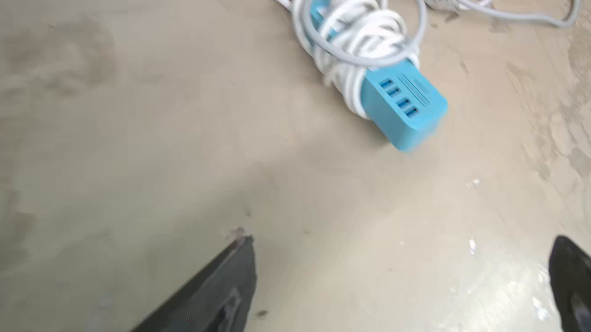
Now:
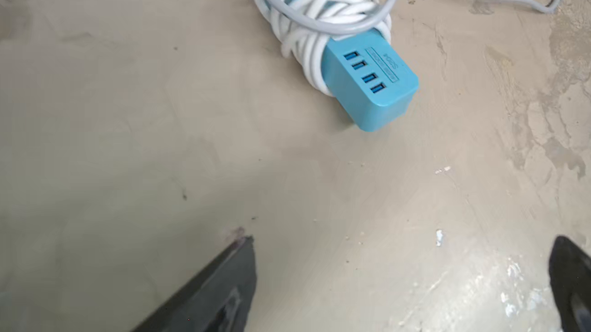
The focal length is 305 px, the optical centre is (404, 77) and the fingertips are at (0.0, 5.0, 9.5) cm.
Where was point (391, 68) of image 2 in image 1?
[422, 93]
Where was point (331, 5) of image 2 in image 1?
[366, 40]
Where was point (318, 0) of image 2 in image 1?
[355, 36]
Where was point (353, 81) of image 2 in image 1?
[389, 107]
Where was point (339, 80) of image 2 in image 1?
[376, 106]
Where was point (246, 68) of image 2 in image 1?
[291, 96]
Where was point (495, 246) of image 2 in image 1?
[525, 254]
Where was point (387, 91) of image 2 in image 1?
[420, 115]
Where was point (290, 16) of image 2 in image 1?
[332, 52]
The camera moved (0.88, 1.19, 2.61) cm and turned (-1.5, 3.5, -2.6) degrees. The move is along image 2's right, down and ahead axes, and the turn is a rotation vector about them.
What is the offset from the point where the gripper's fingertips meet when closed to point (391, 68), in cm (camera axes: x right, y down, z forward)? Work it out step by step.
Match in image 1: (422, 93)
Lens distortion: small, but non-square pixels can throw off triangulation
Estimated depth: about 22.5 cm
Right of the camera = (x - centre x) * depth / focal length = (391 - 404) * 22.5 / 305 = -1.0 cm
Down from the camera = (y - centre y) * depth / focal length = (68 - 77) * 22.5 / 305 = -0.7 cm
Offset = (right, down, depth) - fingertips = (-1.0, -0.7, 22.5) - (0.0, 5.0, 9.5) = (-1.0, -5.7, 13.0) cm
Between the fingers? no
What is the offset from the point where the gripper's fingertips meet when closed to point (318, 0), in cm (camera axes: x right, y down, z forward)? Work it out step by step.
Match in image 1: (355, 36)
Lens distortion: small, but non-square pixels can throw off triangulation
Estimated depth: about 22.3 cm
Right of the camera: about -6.3 cm
Down from the camera: about -5.3 cm
Offset = (right, down, depth) - fingertips = (-6.3, -5.3, 22.3) - (0.0, 5.0, 9.5) = (-6.3, -10.3, 12.8) cm
Between the fingers? no
